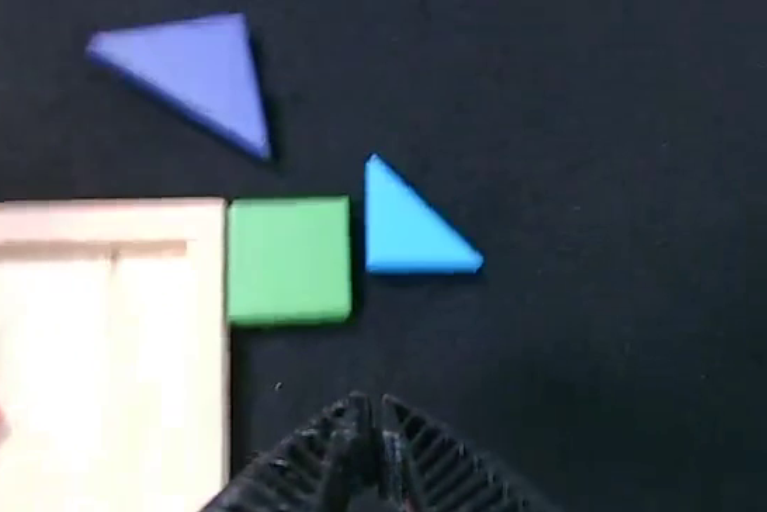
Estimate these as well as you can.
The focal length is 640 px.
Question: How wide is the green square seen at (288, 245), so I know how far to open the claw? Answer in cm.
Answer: 3.5

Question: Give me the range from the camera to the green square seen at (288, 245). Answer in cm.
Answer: 19.0

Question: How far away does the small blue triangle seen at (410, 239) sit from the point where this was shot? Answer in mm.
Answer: 194

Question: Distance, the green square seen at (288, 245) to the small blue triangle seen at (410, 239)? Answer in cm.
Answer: 3.7

